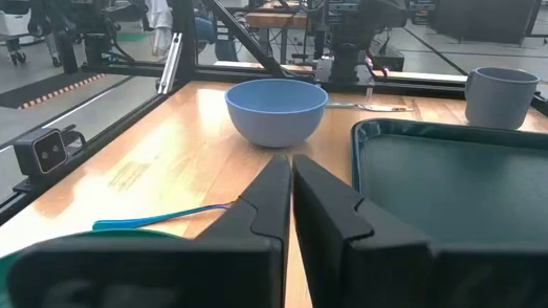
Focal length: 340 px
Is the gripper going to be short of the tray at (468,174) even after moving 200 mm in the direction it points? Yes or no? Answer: yes
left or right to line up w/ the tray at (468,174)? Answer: The tray at (468,174)? right.
